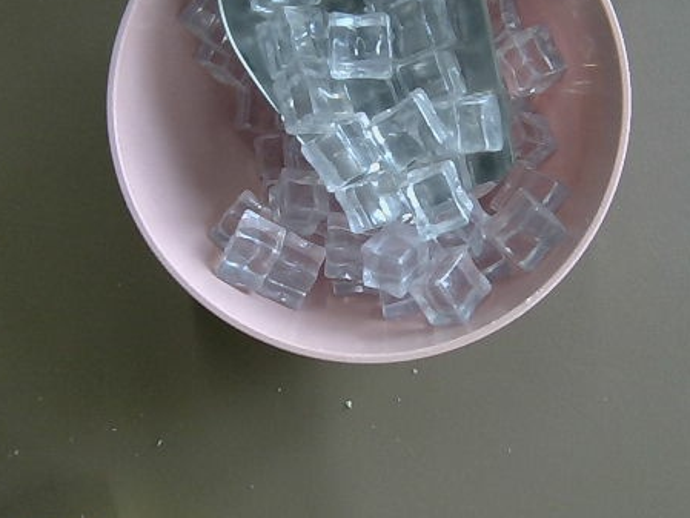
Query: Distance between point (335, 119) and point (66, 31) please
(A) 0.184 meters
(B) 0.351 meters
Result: (A)
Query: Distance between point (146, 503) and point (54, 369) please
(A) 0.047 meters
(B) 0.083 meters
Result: (B)
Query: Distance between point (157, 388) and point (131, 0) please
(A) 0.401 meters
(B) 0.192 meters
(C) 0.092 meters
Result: (B)
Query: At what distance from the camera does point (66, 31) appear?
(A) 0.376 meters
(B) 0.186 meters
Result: (A)
